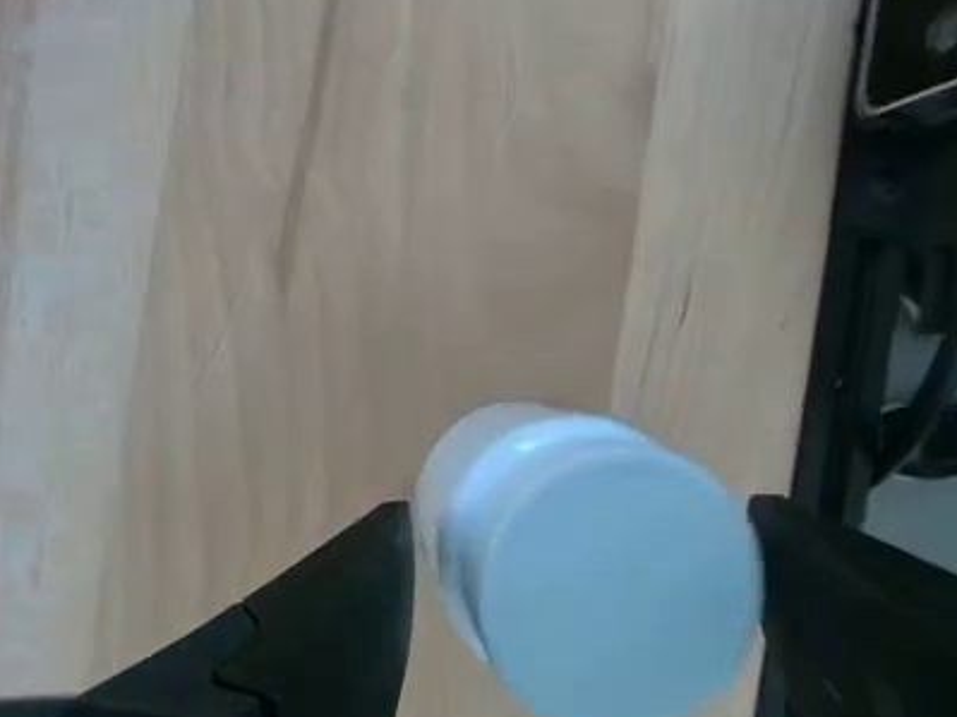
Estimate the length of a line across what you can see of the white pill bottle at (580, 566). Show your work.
Real size ≈ 3.3 cm
Endpoints: (492, 668), (678, 455)
Size in the image = sqrt((678 - 492)^2 + (668 - 455)^2) = 283 px
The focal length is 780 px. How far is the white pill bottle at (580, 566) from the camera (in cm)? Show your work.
Distance from the camera = focal length * real size / size in the image = 780 * 3.3 / 283 = 9.1 cm
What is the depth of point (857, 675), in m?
0.078
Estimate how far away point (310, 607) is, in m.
0.073
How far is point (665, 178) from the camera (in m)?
0.167
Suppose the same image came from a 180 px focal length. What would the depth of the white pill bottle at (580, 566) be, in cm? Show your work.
Distance from the camera = focal length * real size / size in the image = 180 * 3.3 / 283 = 2.1 cm
